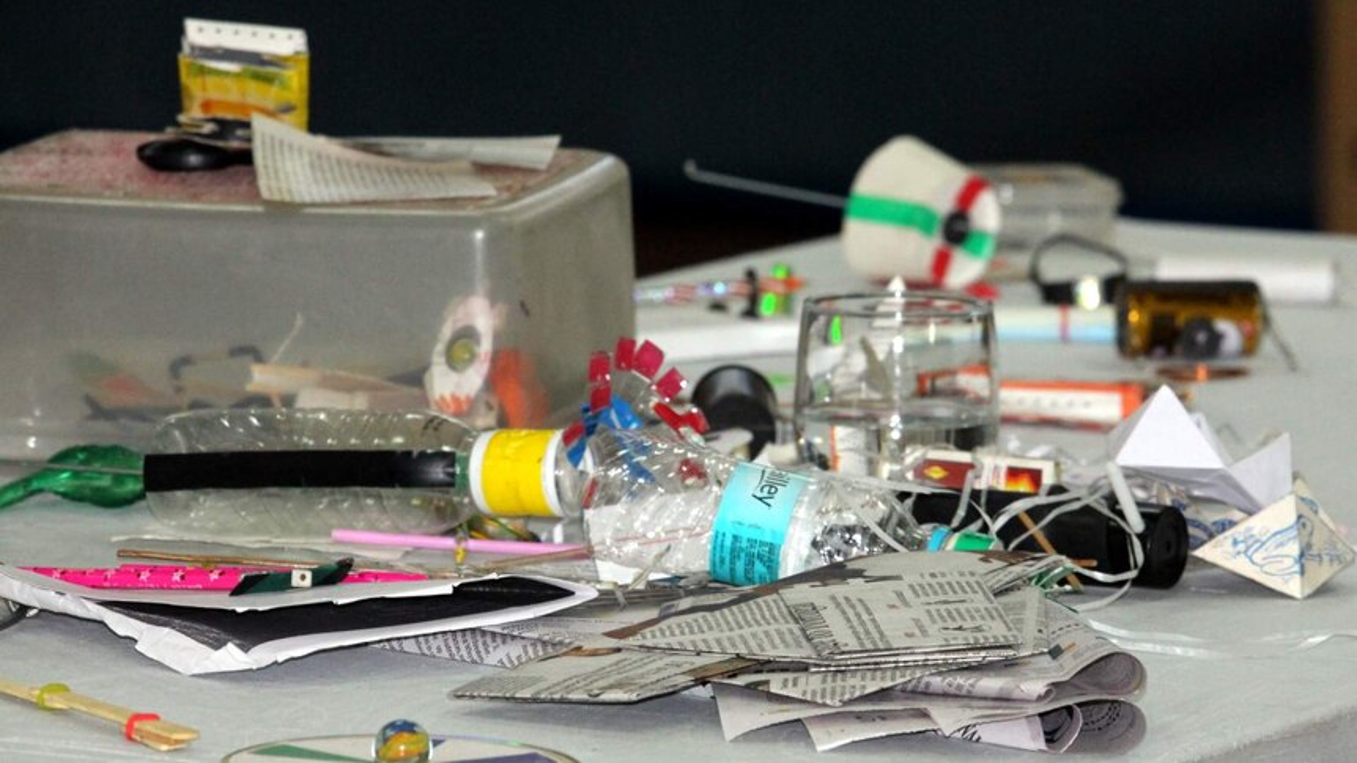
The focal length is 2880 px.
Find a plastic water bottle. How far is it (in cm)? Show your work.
Location: (348, 472)
Opposite edges: (144, 472), (578, 472)
Size in pixels = 578 - 144 = 434 px
Actual size ~ 17.0 cm
Depth = focal length * actual size / size in pixels = 2880 * 17.0 / 434 = 112.8 cm
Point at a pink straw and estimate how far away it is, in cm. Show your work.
Location: (451, 543)
Opposite edges: (331, 534), (580, 549)
Size in pixels = sqrt((580 - 331)**2 + (549 - 534)**2) = 249 px
Actual size ~ 9.6 cm
Depth = focal length * actual size / size in pixels = 2880 * 9.6 / 249 = 111.0 cm
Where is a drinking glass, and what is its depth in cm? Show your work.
Location: (893, 379)
Opposite edges: (794, 406), (994, 351)
Size in pixels = sqrt((994 - 794)**2 + (406 - 351)**2) = 207 px
Actual size ~ 8.7 cm
Depth = focal length * actual size / size in pixels = 2880 * 8.7 / 207 = 121.0 cm
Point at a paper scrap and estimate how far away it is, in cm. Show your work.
Location: (348, 170)
Opposite edges: (254, 158), (493, 192)
Size in pixels = sqrt((493 - 254)**2 + (192 - 158)**2) = 241 px
Actual size ~ 10.5 cm
Depth = focal length * actual size / size in pixels = 2880 * 10.5 / 241 = 125.5 cm
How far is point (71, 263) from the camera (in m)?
1.24
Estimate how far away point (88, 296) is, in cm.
123.5
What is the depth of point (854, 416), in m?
1.20
